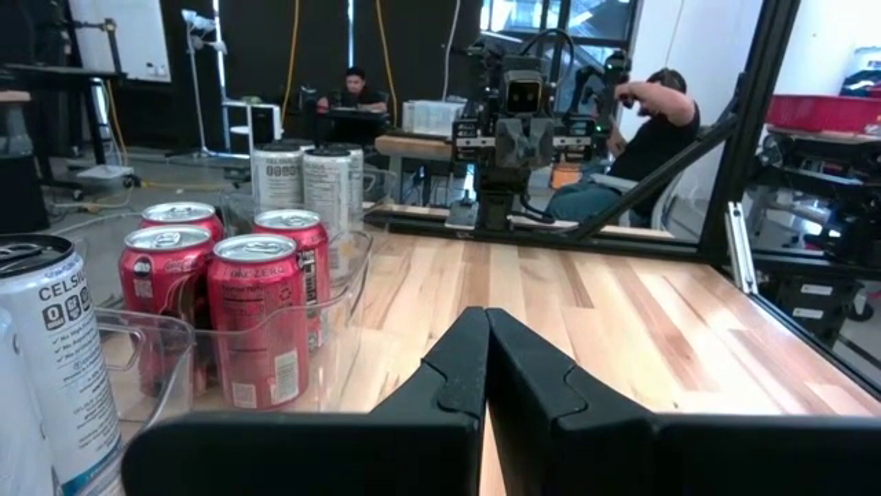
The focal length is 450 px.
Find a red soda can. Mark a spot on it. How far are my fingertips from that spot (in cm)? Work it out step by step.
Where the fingertips would meet: pixel (486, 330), depth ≈ 11.0 cm
Red soda can: pixel (255, 274), depth ≈ 29.6 cm
Forward = object depth - fingertip depth = 29.6 - 11.0 = 18.6 cm
Right of the fingertips ≈ -13.6 cm
Down from the fingertips ≈ -0.4 cm
Total distance = sqrt(forward^2 + right^2 + down^2) = sqrt(18.6^2 + (-13.6)^2 + (-0.4)^2) = 23.0 cm
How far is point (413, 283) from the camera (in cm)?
48.7
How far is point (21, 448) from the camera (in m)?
0.184
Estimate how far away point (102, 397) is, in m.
0.216
